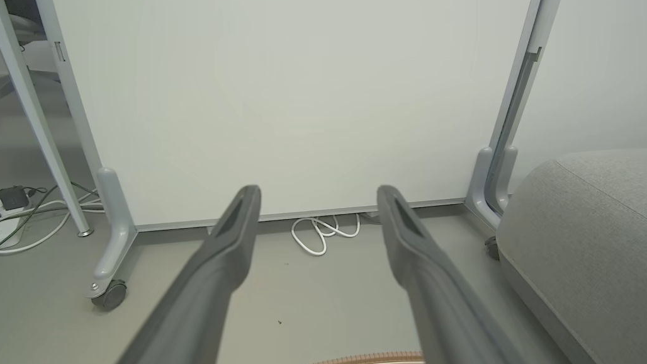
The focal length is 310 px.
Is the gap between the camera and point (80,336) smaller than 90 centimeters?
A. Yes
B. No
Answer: A. Yes
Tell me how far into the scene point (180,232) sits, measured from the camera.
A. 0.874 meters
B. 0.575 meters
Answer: A. 0.874 meters
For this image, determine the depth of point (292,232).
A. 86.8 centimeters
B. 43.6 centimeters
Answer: A. 86.8 centimeters
